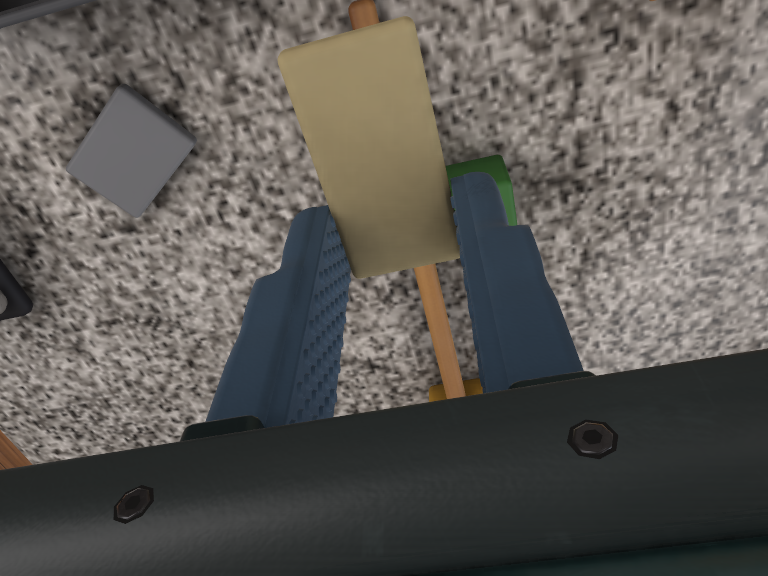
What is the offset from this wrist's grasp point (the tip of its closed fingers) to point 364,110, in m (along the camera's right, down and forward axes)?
(-0.008, -0.022, -0.024)

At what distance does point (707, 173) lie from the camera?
1.161ft

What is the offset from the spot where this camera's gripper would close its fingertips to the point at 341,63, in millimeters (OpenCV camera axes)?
(-13, -30, -29)

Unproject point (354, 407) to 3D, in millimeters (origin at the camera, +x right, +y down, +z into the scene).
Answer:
(-24, 99, 481)

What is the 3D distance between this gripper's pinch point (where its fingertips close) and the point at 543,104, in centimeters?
21.8

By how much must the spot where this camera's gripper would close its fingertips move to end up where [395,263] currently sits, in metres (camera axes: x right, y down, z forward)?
(-0.001, 0.010, 0.000)

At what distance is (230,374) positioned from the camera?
0.101 metres

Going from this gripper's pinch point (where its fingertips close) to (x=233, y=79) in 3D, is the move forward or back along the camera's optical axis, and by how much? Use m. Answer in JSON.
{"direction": "forward", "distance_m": 0.175}

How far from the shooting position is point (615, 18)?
0.999 feet

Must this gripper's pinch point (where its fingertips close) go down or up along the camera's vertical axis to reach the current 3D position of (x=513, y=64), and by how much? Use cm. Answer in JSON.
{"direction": "up", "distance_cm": 10.6}

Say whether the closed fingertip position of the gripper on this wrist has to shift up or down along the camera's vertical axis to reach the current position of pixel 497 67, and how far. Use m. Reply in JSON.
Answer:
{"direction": "up", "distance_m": 0.104}

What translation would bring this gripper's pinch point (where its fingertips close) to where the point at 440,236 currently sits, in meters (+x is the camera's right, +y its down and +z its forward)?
(0.011, 0.004, -0.005)

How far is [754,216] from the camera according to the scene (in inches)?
14.58

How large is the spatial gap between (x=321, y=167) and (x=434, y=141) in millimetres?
27

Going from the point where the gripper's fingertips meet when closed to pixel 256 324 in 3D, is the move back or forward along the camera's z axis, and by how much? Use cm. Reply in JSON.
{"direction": "back", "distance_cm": 4.0}

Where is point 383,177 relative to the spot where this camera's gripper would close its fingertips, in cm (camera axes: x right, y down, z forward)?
(-0.4, -0.9, -1.4)

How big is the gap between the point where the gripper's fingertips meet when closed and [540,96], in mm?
217

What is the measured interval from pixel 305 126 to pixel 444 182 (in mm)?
35

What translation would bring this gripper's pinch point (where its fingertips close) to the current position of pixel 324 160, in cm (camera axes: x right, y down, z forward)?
(-1.8, -1.3, -1.6)

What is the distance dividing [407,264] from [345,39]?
5.7 cm
